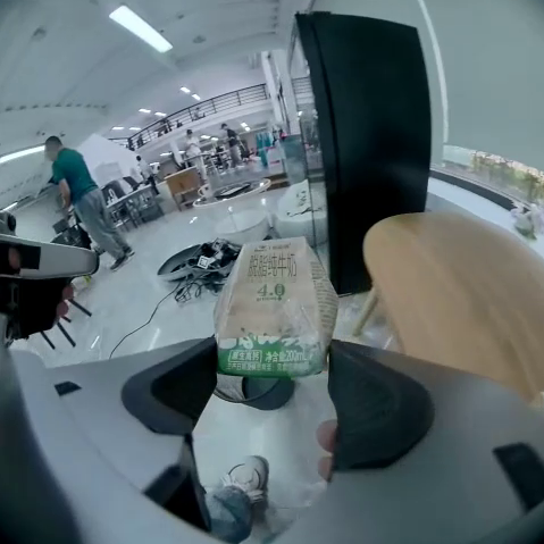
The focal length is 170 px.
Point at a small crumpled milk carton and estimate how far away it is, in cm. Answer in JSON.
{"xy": [275, 309], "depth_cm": 9.5}
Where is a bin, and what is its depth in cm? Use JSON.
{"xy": [251, 391], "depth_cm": 51.9}
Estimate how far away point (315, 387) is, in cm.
49.3
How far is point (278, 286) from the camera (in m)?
0.10
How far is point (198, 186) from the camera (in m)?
3.16
